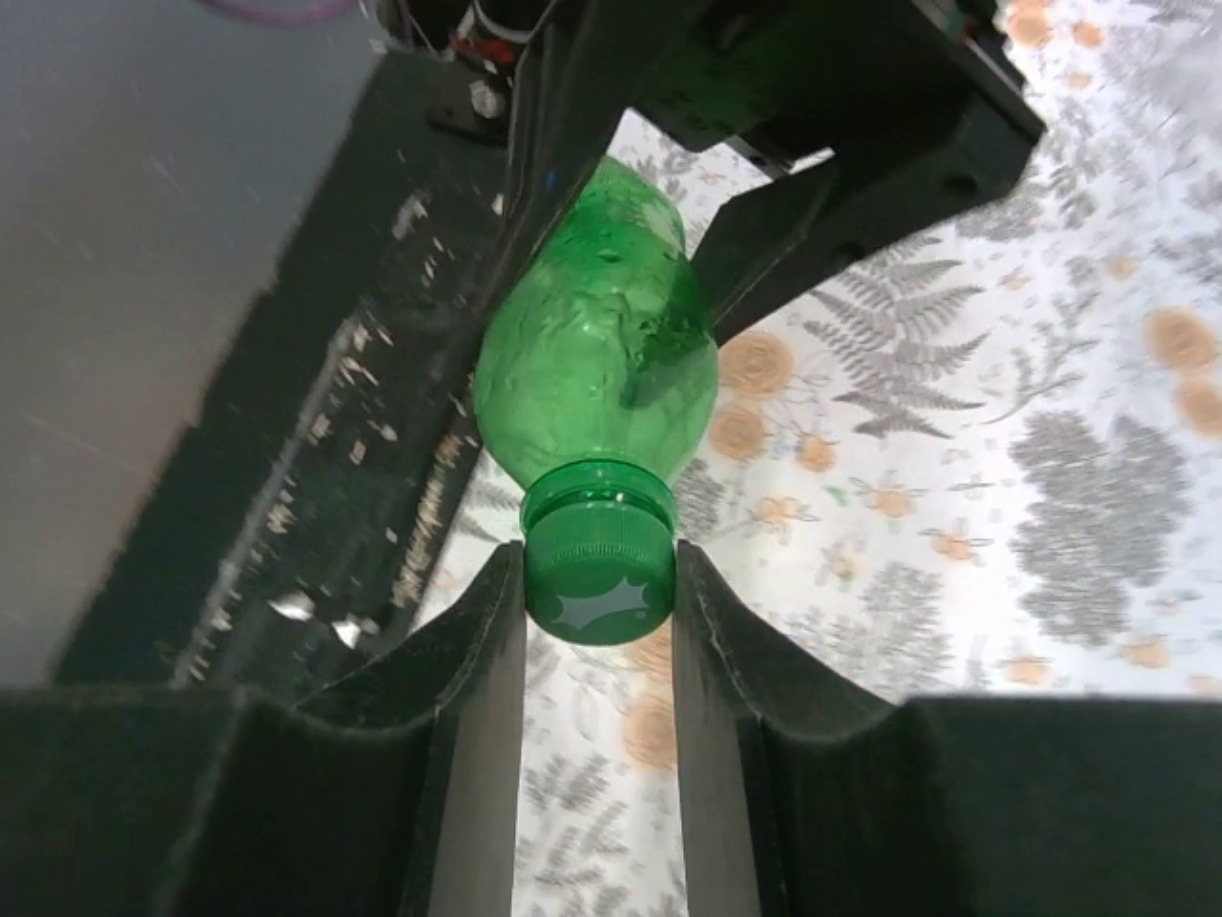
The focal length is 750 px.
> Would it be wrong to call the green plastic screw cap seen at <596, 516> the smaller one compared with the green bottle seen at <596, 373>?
no
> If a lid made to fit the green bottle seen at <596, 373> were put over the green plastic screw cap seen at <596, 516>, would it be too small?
no
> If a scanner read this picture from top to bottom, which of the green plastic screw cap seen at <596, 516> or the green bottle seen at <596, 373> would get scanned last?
the green plastic screw cap
